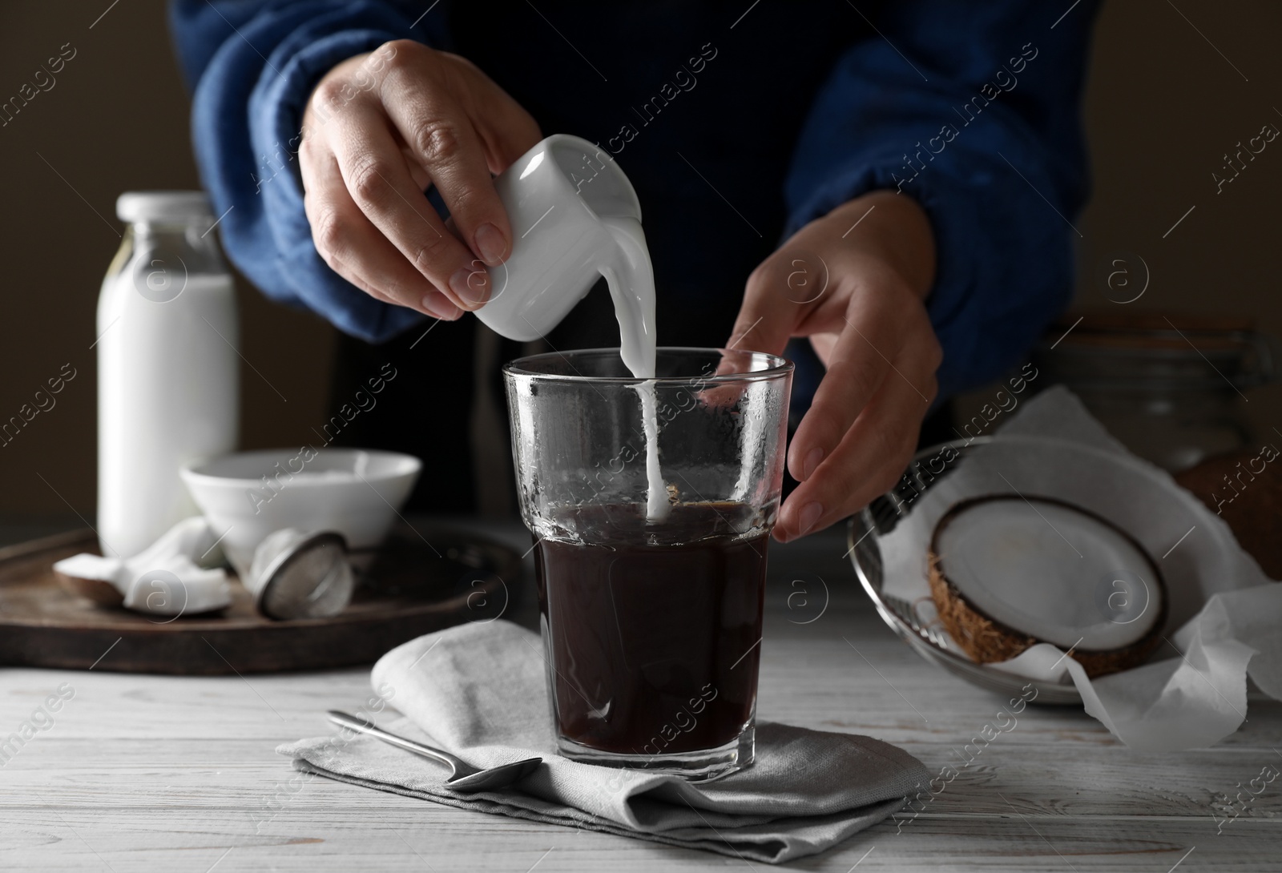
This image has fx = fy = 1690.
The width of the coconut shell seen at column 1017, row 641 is 9.7 cm.
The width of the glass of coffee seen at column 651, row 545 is 8.3 cm.
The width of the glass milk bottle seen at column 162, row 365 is 7.2 cm.
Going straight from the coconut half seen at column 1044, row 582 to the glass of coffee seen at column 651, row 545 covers 22.2 cm.
